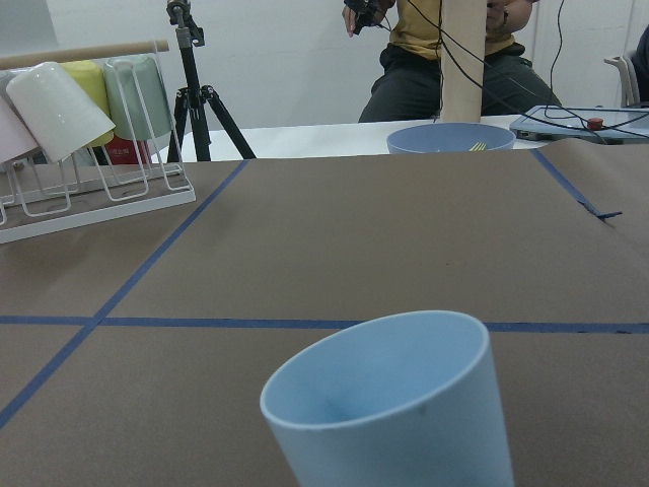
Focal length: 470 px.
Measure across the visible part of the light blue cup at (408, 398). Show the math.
Actual size ~ 8.8 cm
Opposite edges: (261, 398), (499, 398)
Size in pixels = 499 - 261 = 238 px
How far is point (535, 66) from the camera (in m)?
2.328
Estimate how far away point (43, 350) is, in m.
0.321
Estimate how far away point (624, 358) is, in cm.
26.9
